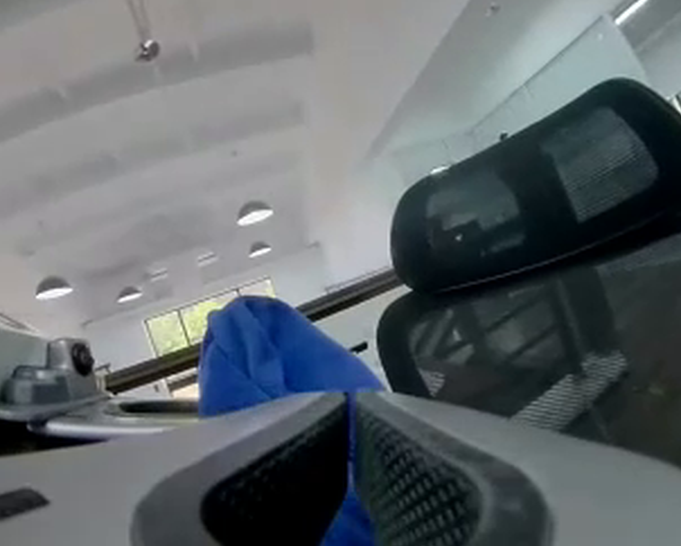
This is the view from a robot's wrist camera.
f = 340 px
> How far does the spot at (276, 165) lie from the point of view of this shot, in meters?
Around 5.334 m
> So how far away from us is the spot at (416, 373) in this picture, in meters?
Around 0.452 m
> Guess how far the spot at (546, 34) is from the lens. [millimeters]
Around 2584 mm
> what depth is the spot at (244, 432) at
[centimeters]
Around 7.9 cm
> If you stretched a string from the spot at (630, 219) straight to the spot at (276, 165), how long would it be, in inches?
Around 216.7 in
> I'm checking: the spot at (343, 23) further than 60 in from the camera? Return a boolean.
True
